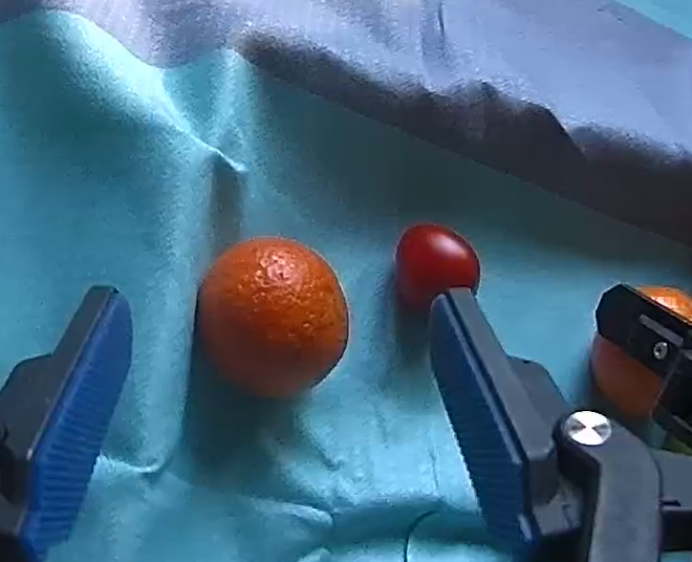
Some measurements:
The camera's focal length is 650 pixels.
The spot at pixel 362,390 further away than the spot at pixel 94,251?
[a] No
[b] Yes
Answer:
b
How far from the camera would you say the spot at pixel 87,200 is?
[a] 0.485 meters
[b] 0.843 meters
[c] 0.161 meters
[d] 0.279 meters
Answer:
c
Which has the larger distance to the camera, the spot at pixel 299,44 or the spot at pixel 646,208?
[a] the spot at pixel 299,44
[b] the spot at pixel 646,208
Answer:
b
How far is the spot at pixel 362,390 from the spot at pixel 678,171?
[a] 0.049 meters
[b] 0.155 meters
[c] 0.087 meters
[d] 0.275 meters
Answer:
b
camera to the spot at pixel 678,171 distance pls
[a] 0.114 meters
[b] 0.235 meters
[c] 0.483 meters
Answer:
b
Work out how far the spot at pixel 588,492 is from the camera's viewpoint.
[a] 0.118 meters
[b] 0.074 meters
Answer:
b
